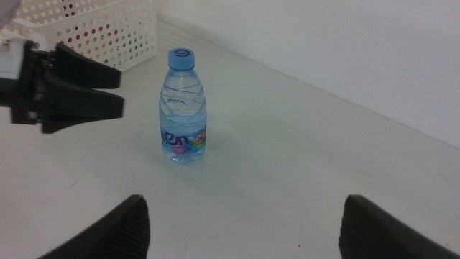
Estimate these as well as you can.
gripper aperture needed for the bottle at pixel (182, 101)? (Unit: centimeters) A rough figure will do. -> roughly 6 centimeters
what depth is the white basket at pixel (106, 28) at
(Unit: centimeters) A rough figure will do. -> roughly 57 centimeters
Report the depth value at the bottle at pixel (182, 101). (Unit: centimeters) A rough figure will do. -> roughly 40 centimeters
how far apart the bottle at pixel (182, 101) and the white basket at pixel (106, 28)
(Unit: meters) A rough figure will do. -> roughly 0.27 meters
